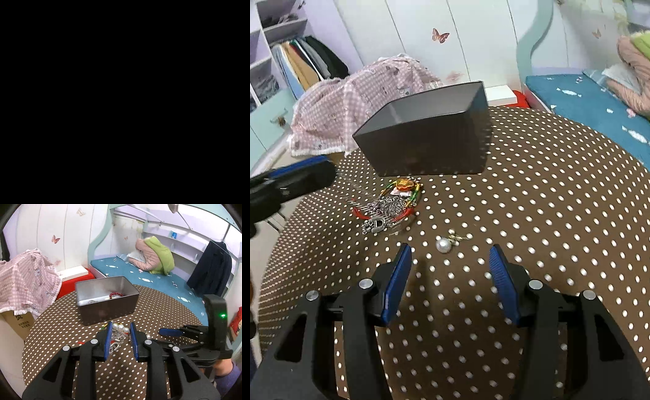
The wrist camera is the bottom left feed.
- At what distance from the camera does the tin @ (106, 308) appear (m)?
- Estimated at 0.20 meters.
- Which has the lower depth value, the surface at (160, 294) or the surface at (138, 356)?
- It looks like the surface at (138, 356) is nearer.
- Depth of the surface at (133, 239) from the viewer (m)?
- About 1.55 meters from the camera.
- What's the z-distance of the surface at (187, 294) from the camera (m)?
- It's 0.95 meters away.
